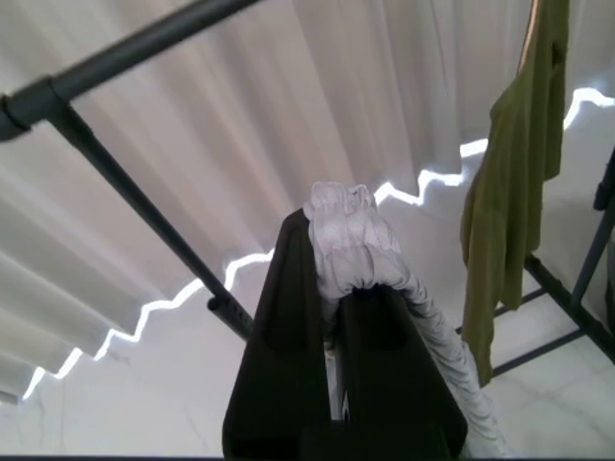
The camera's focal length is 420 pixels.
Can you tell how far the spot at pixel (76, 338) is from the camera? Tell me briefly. Around 4.7 feet.
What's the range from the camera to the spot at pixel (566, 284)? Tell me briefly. Depth: 4.0 feet.
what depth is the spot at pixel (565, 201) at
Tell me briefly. Somewhere near 4.6 feet.
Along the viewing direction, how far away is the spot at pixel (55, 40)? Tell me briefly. Roughly 2.8 feet.
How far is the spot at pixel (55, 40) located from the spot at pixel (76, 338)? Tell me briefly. Somewhere around 3.4 feet.
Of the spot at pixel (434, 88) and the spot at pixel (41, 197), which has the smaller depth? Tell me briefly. The spot at pixel (41, 197).
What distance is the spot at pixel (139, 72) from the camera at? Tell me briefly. Estimated at 3.1 feet.
